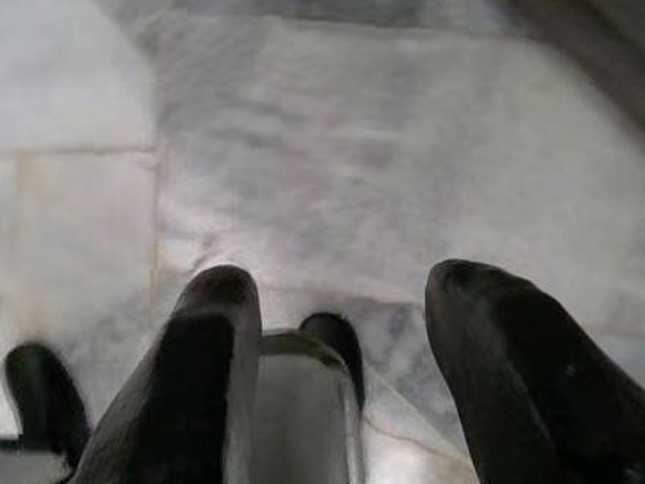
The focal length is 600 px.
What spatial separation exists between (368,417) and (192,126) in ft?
1.206

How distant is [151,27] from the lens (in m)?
0.656

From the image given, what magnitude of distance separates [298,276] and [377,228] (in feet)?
0.323

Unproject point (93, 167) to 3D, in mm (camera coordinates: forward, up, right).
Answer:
(653, 84, -262)

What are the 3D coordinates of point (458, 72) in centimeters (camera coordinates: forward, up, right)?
(63.3, 17.9, 14.2)

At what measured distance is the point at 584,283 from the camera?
2.037 ft

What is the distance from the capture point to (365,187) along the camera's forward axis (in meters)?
0.632

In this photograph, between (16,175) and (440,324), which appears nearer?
(440,324)

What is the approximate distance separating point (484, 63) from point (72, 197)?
47.5 centimetres

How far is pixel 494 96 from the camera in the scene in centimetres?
63.0

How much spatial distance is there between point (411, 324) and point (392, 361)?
0.142ft

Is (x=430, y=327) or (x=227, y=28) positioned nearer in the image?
(x=430, y=327)

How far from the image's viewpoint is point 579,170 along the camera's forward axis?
62.4 centimetres

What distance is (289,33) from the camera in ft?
2.117

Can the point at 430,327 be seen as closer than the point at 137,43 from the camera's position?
Yes

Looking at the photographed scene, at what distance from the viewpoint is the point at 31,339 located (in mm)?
647

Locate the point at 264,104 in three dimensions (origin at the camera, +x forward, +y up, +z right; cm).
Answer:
(64.3, 15.0, -6.5)

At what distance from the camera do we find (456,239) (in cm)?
62.5

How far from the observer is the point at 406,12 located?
0.639m

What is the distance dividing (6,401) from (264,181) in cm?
38.6

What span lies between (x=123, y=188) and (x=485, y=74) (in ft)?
1.352
